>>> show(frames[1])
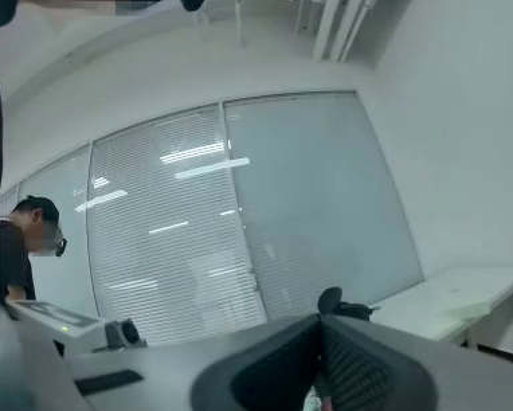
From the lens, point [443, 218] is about 996 millimeters away.
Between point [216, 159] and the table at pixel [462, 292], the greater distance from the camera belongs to point [216, 159].
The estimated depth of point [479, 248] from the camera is 710 millimeters.
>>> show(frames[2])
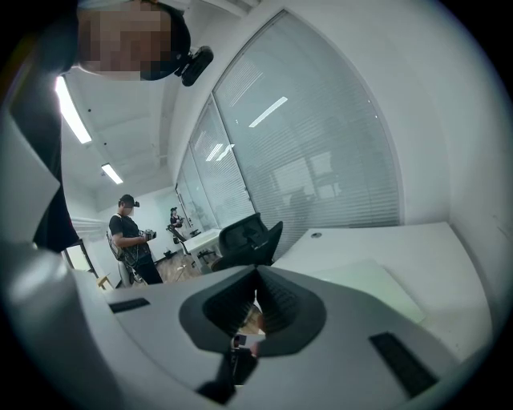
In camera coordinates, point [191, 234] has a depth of 2704 millimeters.
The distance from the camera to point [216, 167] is 1384 millimeters.
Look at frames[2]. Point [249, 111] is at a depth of 798 millimeters.
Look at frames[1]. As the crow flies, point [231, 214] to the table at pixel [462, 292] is 1249 millimeters.
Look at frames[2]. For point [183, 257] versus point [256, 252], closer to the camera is point [256, 252].
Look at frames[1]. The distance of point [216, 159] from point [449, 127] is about 1484 millimeters.
